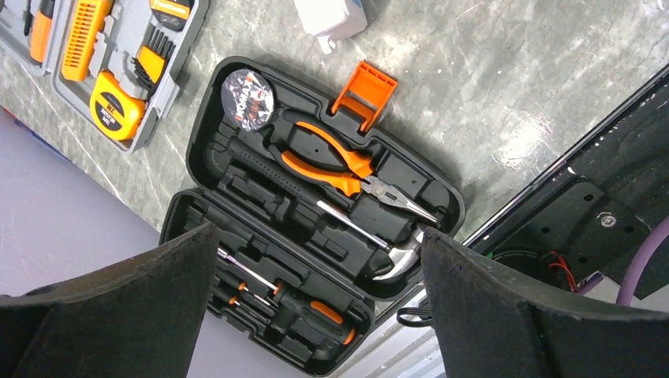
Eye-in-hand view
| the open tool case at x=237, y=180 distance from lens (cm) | 34.9 |
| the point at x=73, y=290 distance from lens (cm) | 7.5 |
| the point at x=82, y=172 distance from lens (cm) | 47.3 |
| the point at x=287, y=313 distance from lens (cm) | 39.6 |
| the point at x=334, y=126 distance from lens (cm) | 28.0 |
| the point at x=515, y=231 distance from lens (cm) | 29.4 |
